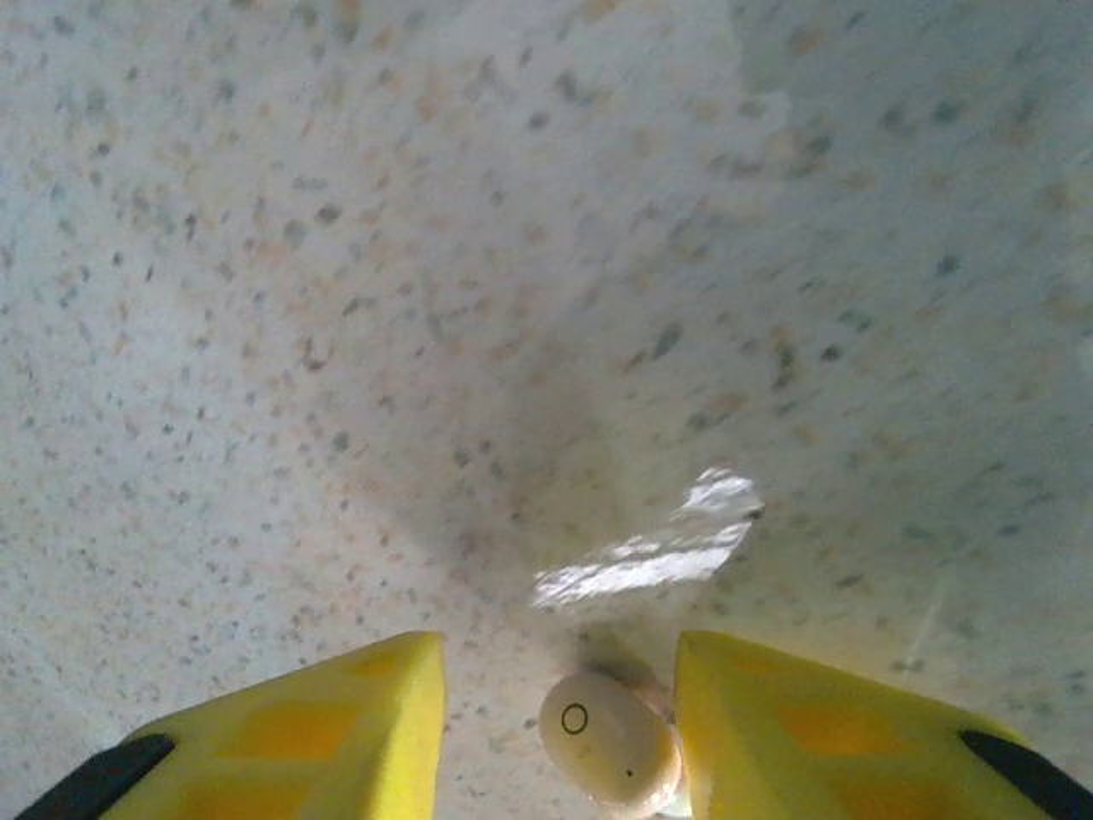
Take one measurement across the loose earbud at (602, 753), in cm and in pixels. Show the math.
Actual span ≈ 1.5 cm
Edges: (577, 784), (646, 702)
Apparent span = sqrt((646 - 577)^2 + (784 - 702)^2) = 107 px
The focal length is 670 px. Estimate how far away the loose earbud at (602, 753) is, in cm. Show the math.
Distance = focal length * actual span / apparent span = 670 * 1.5 / 107 = 9.4 cm
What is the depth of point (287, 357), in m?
0.097
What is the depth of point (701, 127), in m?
0.062
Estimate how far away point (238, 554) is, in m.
0.125
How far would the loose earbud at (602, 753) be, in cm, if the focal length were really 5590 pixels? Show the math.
Distance = focal length * actual span / apparent span = 5590 * 1.5 / 107 = 78.4 cm
